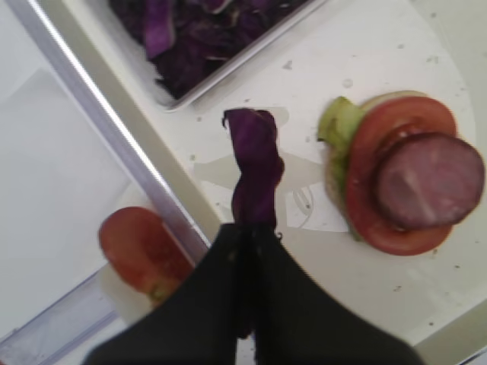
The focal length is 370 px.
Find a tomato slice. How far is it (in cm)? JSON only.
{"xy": [144, 254], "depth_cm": 20.6}
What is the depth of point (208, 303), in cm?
7.3
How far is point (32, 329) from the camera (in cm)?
26.5
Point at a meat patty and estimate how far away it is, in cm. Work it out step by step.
Pixel: (430, 176)
Endpoints: (429, 133), (429, 227)
Apparent size = 227 - 133 = 94 px
Actual size ≈ 5.1 cm
Distance from the camera = focal length × actual size / apparent size = 370 × 5.1 / 94 = 20.1 cm
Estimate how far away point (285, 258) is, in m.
0.09
